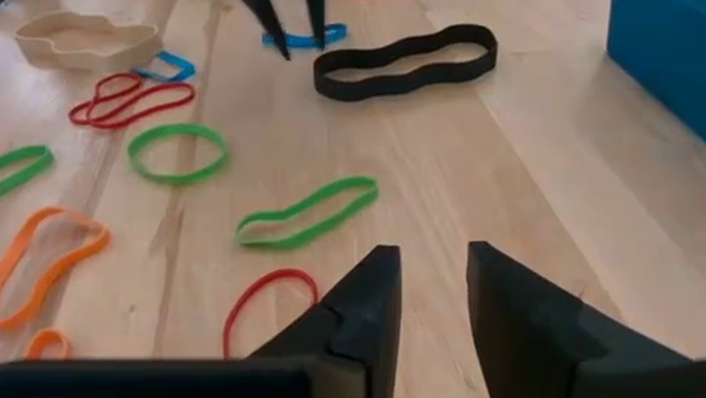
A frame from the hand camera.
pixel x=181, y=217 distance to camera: 263 millimetres
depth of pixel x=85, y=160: 305 millimetres
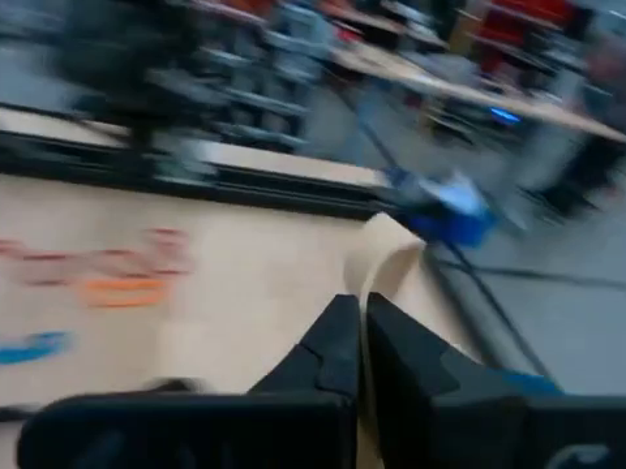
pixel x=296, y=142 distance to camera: 2138 millimetres
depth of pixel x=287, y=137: 2118 millimetres
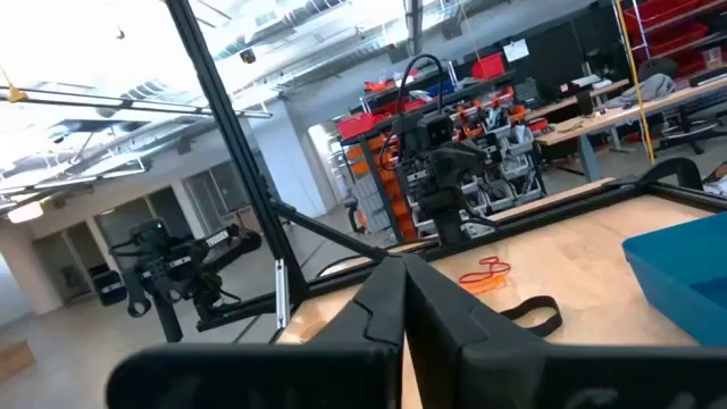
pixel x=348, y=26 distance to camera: 4201 millimetres
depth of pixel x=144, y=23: 3267 millimetres
